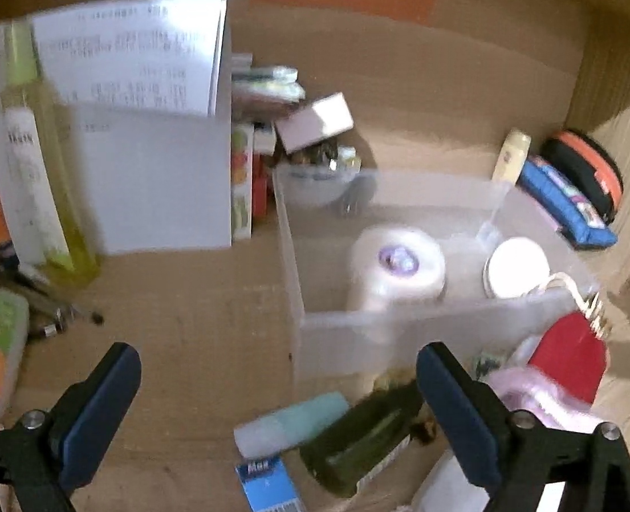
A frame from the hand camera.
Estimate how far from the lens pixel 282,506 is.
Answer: The camera is 15.4 cm from pixel 282,506.
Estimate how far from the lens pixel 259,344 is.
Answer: The camera is 24.3 cm from pixel 259,344.
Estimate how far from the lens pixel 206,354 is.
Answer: The camera is 22.8 cm from pixel 206,354.
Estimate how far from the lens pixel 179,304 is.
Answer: The camera is 25.7 cm from pixel 179,304.
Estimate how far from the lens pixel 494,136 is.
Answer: The camera is 46.0 cm from pixel 494,136.
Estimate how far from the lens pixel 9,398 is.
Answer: The camera is 15.5 cm from pixel 9,398.
